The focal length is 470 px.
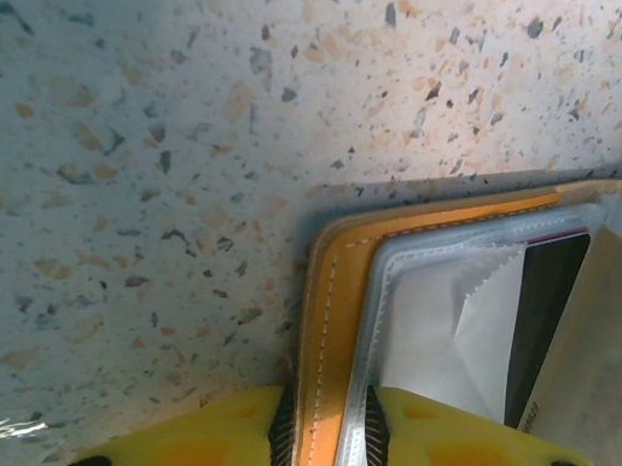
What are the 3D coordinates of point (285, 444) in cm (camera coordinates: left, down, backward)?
(0.4, 3.8, -8.3)

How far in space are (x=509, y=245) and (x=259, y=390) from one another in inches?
2.09

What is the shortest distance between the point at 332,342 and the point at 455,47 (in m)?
0.053

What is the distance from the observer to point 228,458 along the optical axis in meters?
0.063

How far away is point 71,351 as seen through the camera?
69mm

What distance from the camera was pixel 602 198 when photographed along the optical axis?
0.104 metres

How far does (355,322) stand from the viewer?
83 mm

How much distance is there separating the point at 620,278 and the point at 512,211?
0.121ft

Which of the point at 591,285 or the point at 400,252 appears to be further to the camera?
the point at 591,285

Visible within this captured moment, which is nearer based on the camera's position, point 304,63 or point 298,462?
point 304,63

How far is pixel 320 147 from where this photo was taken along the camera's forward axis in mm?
73

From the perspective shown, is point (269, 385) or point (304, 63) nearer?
point (304, 63)

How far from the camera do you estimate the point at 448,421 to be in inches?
2.82

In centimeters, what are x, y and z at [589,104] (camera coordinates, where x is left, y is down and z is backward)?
(-5.9, -2.7, -9.7)

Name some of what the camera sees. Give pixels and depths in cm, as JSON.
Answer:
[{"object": "dark strip", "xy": [547, 312], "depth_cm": 10.3}]

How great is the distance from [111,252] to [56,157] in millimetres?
15

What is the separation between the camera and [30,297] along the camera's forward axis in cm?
6.3

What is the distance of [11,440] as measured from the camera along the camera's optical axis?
7.2 cm
